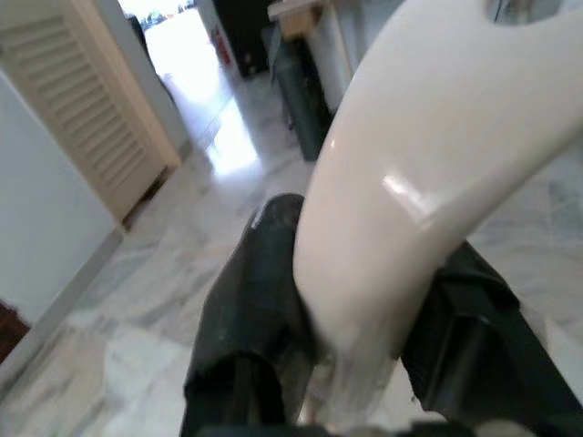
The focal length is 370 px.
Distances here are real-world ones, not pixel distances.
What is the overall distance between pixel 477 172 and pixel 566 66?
0.018 meters

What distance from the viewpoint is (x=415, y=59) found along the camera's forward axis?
61 millimetres

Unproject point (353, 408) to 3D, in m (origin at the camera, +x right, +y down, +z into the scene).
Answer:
(0.014, 0.043, 0.080)

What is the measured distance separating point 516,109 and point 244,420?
0.063 meters

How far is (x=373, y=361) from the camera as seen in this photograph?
67 mm

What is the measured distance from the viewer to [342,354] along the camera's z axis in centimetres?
6.5

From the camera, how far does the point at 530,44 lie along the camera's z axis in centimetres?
5.4

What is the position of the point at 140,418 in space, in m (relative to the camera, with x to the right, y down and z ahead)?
(-0.385, 0.526, 0.936)

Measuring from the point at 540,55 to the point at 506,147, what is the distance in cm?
1.4

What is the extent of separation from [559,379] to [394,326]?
1.14 inches

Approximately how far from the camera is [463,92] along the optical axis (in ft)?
0.192

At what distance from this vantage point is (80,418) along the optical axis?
38.80 inches

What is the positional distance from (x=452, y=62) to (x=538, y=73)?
1.2 centimetres

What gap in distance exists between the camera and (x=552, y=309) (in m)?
0.849

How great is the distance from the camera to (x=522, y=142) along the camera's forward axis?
0.056m

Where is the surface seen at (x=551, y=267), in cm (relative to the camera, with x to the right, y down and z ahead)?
(64.8, 13.7, 91.5)

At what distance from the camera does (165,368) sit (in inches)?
40.55
